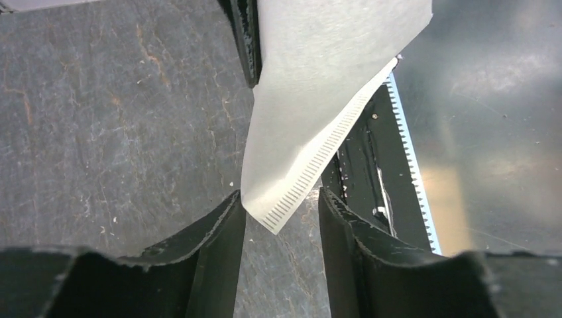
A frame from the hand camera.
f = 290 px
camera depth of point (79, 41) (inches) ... 24
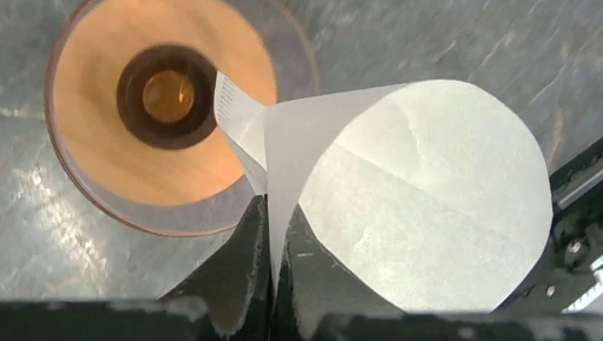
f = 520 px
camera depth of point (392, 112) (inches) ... 5
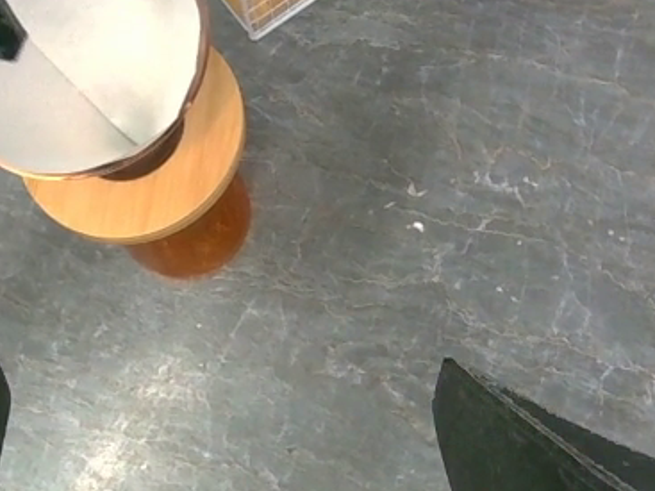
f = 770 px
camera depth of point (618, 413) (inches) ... 19
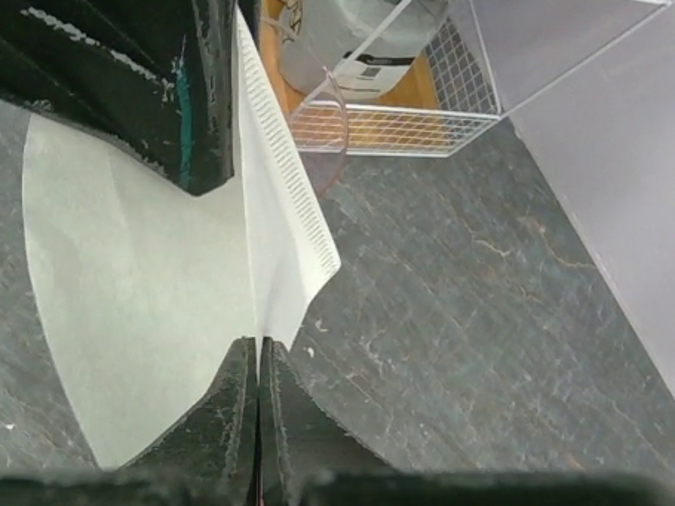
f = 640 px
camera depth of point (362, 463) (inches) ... 3
